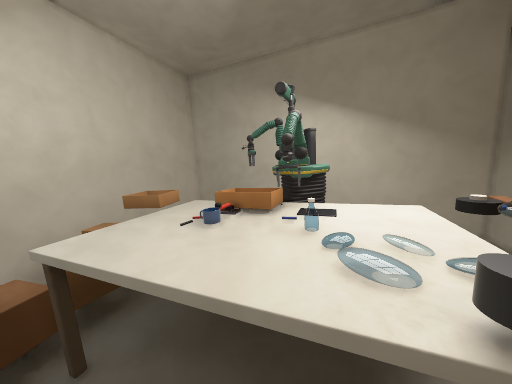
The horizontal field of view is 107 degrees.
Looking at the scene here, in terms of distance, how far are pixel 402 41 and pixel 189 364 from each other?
3725 mm

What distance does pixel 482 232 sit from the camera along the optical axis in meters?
2.329

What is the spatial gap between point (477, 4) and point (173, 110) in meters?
3.983

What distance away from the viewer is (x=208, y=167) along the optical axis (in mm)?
3663

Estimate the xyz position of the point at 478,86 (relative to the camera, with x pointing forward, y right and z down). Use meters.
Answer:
(2.140, 2.491, -1.181)

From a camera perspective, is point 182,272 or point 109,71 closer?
point 182,272

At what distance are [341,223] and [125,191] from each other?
260.1 cm

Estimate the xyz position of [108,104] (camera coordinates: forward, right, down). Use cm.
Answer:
(229.0, -176.6, -104.8)

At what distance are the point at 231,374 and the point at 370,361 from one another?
73.2cm

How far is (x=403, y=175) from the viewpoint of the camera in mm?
2532

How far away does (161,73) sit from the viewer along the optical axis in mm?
2989

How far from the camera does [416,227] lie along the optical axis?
0.912 meters

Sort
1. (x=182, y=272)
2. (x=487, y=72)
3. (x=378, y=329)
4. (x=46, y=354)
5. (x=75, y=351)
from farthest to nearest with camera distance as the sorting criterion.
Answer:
(x=487, y=72)
(x=46, y=354)
(x=75, y=351)
(x=182, y=272)
(x=378, y=329)

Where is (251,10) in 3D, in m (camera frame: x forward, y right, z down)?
(2.072, -0.049, -1.967)

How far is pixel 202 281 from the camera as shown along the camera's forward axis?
0.588 meters

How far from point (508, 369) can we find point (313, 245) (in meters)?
0.514

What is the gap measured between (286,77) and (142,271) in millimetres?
3101

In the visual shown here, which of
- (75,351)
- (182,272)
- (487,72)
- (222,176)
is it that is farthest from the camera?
(222,176)

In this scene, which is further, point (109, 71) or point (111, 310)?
point (109, 71)

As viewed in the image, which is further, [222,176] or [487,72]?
[222,176]

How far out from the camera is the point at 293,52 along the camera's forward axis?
2.786m

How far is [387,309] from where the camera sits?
439mm

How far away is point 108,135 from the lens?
229.0 cm
